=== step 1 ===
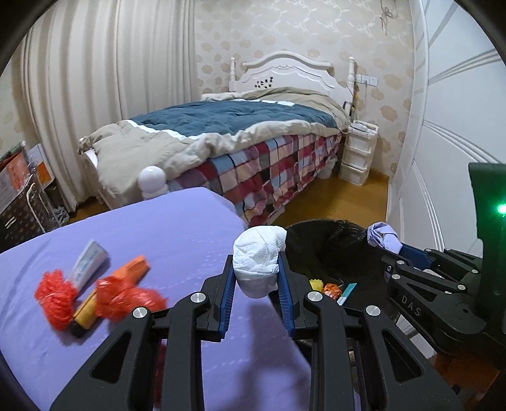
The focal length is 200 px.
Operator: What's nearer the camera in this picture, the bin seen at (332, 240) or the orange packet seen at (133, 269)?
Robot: The orange packet
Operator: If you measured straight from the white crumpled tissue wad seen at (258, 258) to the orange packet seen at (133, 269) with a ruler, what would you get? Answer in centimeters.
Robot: Approximately 16.7 cm
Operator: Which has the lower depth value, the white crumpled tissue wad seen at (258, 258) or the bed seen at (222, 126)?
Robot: The white crumpled tissue wad
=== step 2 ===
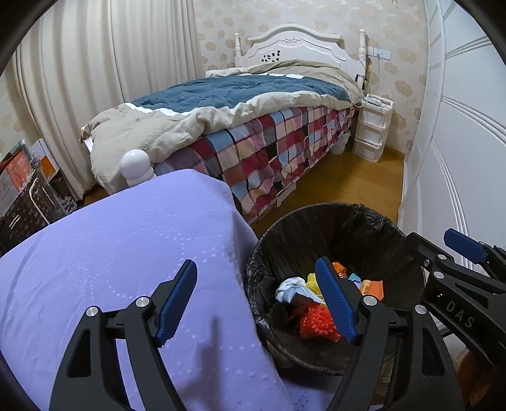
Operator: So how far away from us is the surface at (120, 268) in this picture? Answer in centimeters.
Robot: Approximately 16.6 cm
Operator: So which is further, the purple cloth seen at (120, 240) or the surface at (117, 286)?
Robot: The purple cloth seen at (120, 240)
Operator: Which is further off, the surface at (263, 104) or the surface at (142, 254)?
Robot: The surface at (263, 104)
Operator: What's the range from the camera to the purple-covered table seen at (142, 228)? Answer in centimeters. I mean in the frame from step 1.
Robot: Approximately 26.2 cm
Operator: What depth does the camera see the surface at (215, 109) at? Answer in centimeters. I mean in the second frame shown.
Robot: Approximately 43.0 cm
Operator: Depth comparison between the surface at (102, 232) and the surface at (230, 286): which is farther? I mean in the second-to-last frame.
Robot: The surface at (102, 232)
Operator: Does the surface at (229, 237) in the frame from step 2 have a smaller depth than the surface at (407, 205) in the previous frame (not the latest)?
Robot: Yes
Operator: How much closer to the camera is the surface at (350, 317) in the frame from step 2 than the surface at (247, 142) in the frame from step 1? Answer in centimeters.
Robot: 53.9 cm
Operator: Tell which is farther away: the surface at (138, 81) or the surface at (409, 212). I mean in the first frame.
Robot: The surface at (138, 81)
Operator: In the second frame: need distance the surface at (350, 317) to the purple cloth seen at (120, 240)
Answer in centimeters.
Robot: Approximately 24.3 cm
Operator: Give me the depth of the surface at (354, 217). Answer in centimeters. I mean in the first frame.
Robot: Approximately 128.5 cm
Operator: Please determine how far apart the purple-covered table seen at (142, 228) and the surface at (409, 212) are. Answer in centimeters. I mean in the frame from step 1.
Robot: Approximately 95.5 cm
